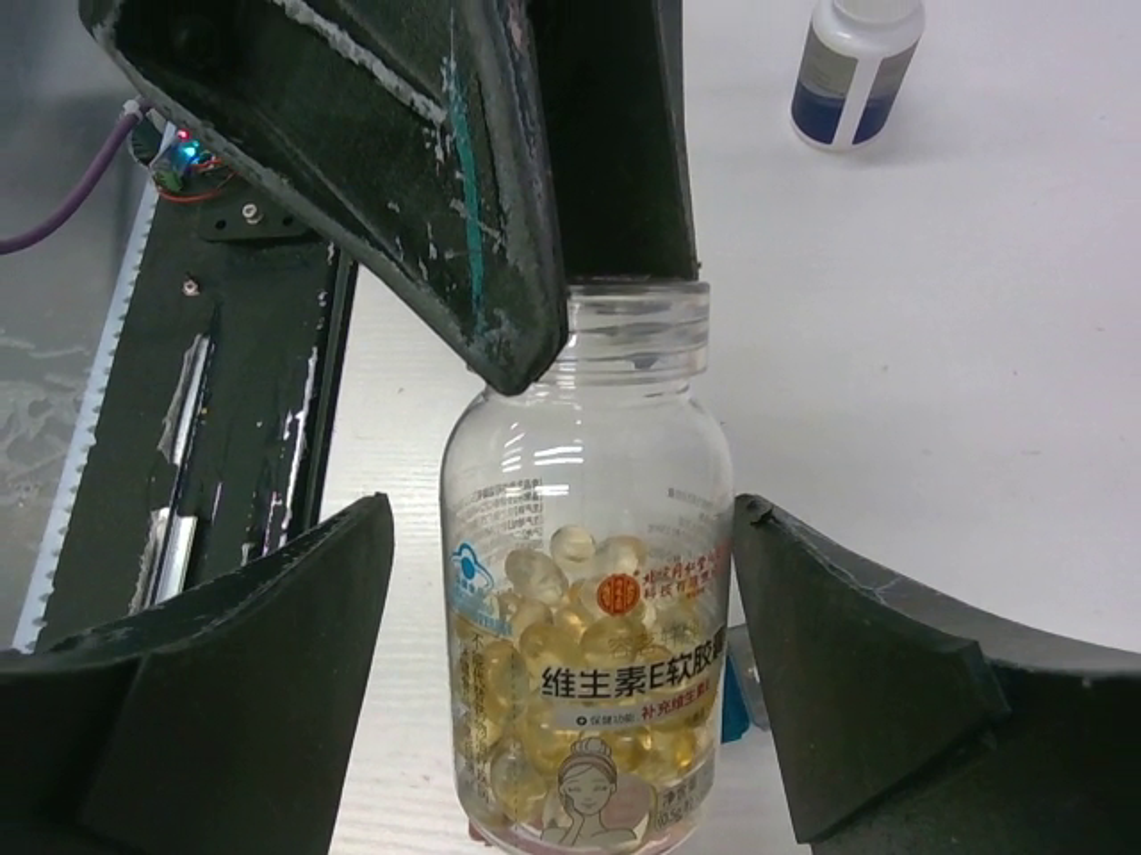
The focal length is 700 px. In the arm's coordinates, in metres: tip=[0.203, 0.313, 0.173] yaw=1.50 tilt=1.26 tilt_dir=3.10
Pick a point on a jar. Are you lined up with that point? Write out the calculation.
Jar: pixel (589, 485)
Where the gripper would land, going straight down: (562, 508)
Offset right in the image ≈ 0.009 m
Offset up in the image ≈ -0.008 m (as if seen from straight overhead; perspective puts the point's pixel above the landing spot)
Image right, in the arm's axes = (cos(yaw), sin(yaw)) = (cos(1.50), sin(1.50)) = (0.071, 0.997)
Image up, in the arm's axes = (-sin(yaw), cos(yaw)) = (-0.997, 0.071)
Move = offset right · image right + offset up · image up = 0.009 · (0.071, 0.997) + (-0.008) · (-0.997, 0.071) = (0.009, 0.008) m
New position = tip + move = (0.203, 0.313) + (0.009, 0.008) = (0.212, 0.321) m
Length of the move = √(0.009² + 0.008²) = 0.012 m
Lined up (within 0.02 m)? 0.012 < 0.02, so yes
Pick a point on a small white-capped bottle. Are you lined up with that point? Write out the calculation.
Small white-capped bottle: pixel (861, 40)
Where the gripper would land, going straight down: (562, 508)
Offset right in the image ≈ 0.126 m
Offset up in the image ≈ 0.237 m
Image right, in the arm's axes = (cos(yaw), sin(yaw)) = (cos(1.50), sin(1.50)) = (0.071, 0.997)
Image up, in the arm's axes = (-sin(yaw), cos(yaw)) = (-0.997, 0.071)
Move = offset right · image right + offset up · image up = 0.126 · (0.071, 0.997) + 0.237 · (-0.997, 0.071) = (-0.227, 0.142) m
New position = tip + move = (0.203, 0.313) + (-0.227, 0.142) = (-0.024, 0.455) m
Length of the move = √((-0.227)² + 0.142²) = 0.268 m
Lined up (within 0.02 m)? 0.268 ≥ 0.02, so no
